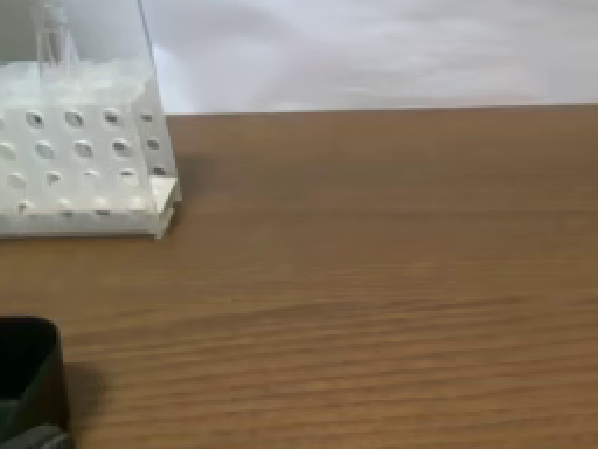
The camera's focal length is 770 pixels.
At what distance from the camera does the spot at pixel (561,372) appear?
Depth: 34.5 centimetres.
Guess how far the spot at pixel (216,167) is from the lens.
About 57.2 centimetres from the camera.
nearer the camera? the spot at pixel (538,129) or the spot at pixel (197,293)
That's the spot at pixel (197,293).
